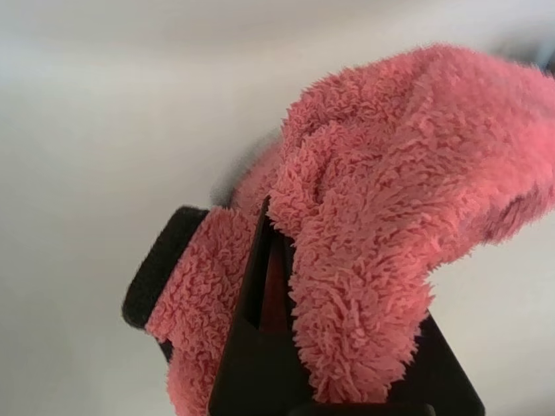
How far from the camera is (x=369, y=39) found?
0.739 feet

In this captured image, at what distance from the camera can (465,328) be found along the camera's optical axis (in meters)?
0.214

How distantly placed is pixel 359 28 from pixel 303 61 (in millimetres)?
33

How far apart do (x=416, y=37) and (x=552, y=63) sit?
70 mm

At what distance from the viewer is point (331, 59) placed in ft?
0.740

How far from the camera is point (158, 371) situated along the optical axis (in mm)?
213

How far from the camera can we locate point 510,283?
21.4 cm

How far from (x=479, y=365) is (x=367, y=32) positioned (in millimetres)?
180

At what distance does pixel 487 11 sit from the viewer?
21.9 centimetres

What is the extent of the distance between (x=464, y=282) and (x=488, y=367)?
44mm

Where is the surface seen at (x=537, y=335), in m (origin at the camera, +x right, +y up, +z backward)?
(0.130, -0.064, -0.211)

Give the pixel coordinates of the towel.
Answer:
[394, 195]

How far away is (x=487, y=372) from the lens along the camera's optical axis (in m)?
0.212

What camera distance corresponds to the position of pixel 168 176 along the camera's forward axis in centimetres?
23.1

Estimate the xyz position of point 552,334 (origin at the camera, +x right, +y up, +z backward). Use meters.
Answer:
(0.137, -0.063, -0.210)
